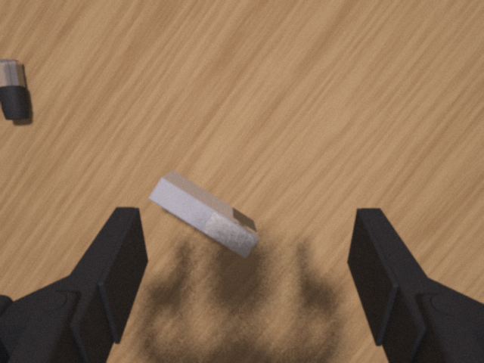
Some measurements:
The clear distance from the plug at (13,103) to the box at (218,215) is 8.8 cm.
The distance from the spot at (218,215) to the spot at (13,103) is 13.5 cm.
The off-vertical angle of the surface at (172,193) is 90°.
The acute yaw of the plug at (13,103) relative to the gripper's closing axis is 85°.
